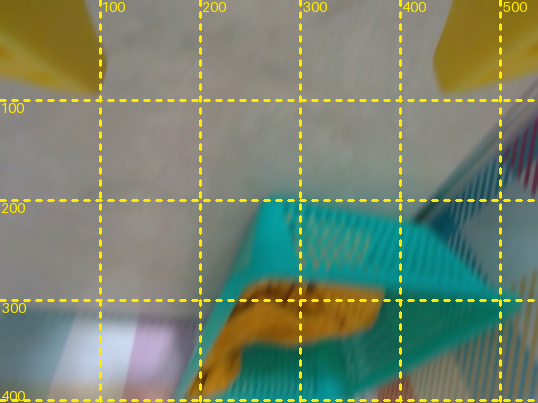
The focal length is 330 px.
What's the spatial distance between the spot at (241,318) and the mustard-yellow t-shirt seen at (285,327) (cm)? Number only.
5.1
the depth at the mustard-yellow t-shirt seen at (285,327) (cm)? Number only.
35.1
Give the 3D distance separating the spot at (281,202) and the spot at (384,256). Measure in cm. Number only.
9.8
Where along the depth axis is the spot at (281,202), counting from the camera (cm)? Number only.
29.9
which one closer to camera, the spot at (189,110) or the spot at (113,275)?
spot at (189,110)
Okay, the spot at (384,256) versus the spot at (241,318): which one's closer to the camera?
spot at (384,256)
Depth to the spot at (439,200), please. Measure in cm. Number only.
35.8
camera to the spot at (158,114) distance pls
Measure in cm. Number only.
23.8
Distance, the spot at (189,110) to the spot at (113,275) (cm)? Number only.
24.8
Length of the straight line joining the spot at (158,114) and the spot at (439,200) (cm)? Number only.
29.7
